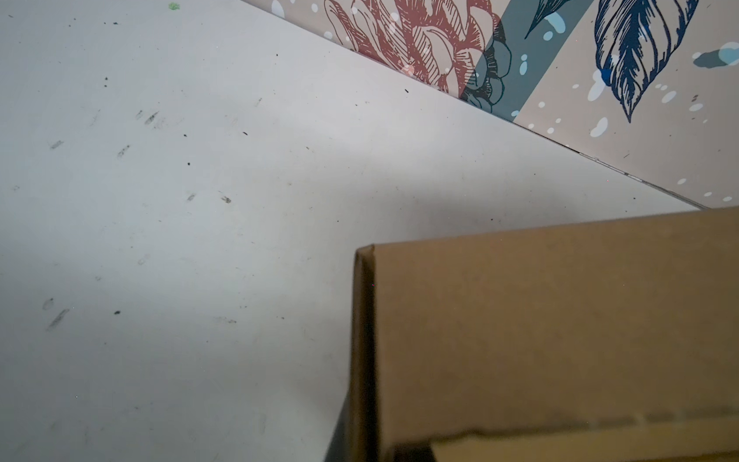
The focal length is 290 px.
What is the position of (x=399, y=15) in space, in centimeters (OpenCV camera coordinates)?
(4.0, -26.2, 37.1)

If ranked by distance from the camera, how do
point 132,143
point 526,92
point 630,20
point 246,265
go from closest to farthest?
point 246,265 → point 132,143 → point 630,20 → point 526,92

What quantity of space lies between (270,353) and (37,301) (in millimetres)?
129

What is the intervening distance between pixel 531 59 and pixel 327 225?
0.35 m

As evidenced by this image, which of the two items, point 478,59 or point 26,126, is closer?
point 26,126

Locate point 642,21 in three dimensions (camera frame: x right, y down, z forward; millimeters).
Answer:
(311, -223, 318)

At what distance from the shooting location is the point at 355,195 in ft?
0.87

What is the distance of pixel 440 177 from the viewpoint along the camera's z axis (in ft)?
1.00

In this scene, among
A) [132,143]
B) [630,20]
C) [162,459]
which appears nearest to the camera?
[162,459]

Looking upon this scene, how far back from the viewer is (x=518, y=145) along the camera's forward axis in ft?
1.22

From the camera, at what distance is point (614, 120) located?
400 millimetres

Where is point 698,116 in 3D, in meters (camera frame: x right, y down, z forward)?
(0.434, -0.141, 0.372)

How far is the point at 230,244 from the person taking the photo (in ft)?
0.70

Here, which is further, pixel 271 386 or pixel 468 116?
pixel 468 116

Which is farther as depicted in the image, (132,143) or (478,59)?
(478,59)

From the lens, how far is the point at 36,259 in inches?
7.08

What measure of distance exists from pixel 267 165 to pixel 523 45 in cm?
34.7

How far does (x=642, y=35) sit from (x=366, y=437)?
1.587ft

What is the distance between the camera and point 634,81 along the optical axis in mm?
362

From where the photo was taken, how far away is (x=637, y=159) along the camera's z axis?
1.406ft

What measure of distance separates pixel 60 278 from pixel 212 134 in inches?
5.41

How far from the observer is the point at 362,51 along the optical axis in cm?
41.3

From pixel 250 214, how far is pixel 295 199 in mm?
36
